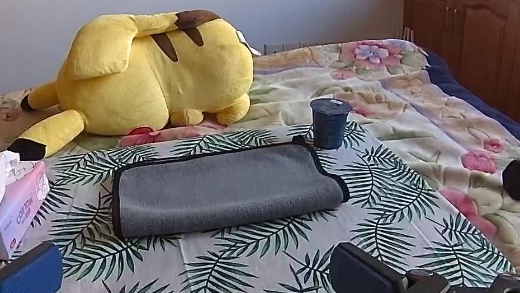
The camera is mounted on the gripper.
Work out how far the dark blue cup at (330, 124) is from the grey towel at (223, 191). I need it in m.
0.207 m.

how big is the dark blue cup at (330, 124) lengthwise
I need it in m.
0.079 m.

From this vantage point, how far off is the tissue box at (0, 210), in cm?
42.5 cm.

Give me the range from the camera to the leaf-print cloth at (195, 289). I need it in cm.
38.4 cm.

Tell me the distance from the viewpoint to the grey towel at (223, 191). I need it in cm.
51.7 cm.

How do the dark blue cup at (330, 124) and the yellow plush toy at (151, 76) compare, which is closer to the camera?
The dark blue cup.

